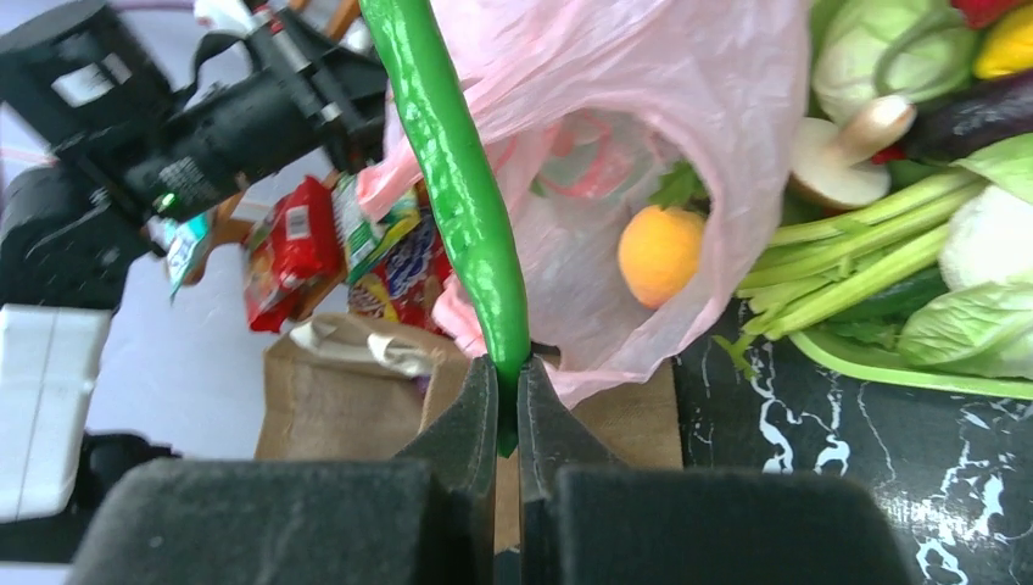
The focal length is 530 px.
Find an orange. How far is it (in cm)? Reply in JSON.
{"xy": [662, 238], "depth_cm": 39.1}
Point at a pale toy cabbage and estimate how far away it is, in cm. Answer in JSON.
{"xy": [927, 73], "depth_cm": 30.5}
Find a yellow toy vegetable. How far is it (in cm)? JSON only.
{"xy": [1005, 55], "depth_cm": 29.7}
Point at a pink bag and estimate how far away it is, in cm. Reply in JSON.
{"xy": [625, 85], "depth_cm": 22.0}
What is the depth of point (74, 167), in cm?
28.2
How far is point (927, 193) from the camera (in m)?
0.325
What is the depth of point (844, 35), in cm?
33.2
